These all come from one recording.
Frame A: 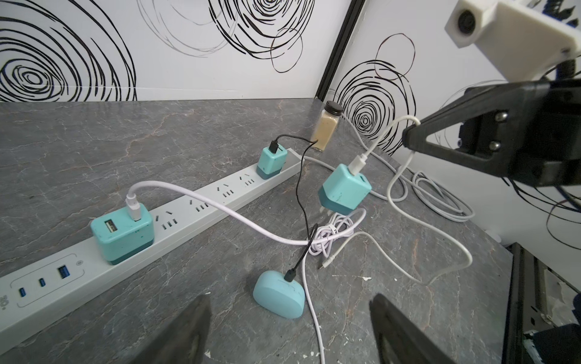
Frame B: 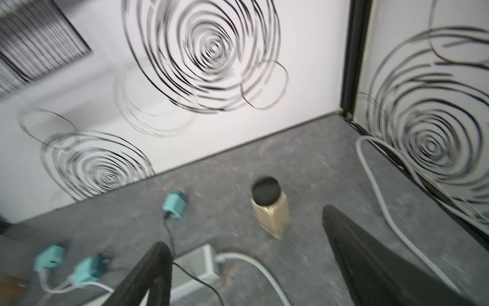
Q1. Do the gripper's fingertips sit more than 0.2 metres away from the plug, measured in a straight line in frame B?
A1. yes

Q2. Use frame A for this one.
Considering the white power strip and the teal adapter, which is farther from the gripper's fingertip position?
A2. the teal adapter

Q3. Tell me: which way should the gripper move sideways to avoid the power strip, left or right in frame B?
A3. right

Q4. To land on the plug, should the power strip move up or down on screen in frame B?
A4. up

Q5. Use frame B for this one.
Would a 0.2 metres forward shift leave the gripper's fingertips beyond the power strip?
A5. yes

